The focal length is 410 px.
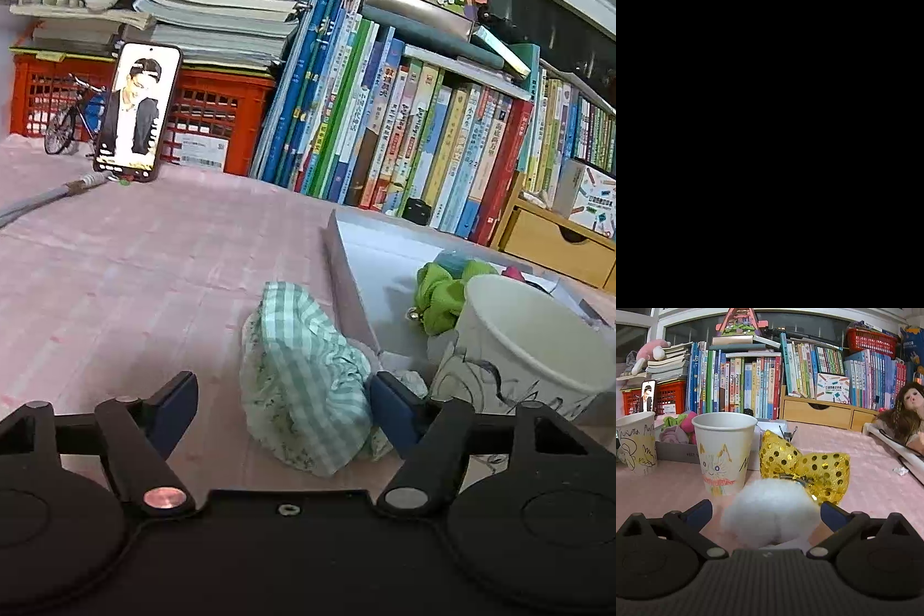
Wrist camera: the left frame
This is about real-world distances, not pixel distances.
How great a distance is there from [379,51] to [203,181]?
29.0cm

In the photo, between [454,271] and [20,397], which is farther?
[454,271]

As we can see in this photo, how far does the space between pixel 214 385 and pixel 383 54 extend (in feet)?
1.578

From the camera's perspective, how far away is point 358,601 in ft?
0.138

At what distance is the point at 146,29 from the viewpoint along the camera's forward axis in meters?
0.384

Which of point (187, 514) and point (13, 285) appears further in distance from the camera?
point (13, 285)

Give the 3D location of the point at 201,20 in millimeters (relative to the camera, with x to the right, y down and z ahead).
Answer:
(-124, -342, 391)

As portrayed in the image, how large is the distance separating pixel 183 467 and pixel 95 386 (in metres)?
0.058

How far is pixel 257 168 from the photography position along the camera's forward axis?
1.712ft

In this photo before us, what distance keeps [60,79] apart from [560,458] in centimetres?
61.6

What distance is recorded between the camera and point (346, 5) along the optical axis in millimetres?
412

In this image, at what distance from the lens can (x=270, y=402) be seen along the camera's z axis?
0.144m

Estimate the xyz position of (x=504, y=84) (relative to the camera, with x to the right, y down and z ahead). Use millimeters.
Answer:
(283, -310, 471)

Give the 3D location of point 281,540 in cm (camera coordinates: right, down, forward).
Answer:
(-0.4, 3.4, 5.3)

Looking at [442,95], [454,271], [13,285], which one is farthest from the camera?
[442,95]

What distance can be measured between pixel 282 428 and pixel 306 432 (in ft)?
0.034

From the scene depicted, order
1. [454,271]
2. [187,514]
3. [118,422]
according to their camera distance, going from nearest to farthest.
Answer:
1. [187,514]
2. [118,422]
3. [454,271]

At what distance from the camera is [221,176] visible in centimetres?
47.4

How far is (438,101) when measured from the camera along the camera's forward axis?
1.691 ft

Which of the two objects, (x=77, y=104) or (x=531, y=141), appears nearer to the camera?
(x=77, y=104)

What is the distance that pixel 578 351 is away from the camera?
0.155 metres

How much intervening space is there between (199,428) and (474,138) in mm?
552

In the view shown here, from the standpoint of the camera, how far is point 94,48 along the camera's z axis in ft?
1.308
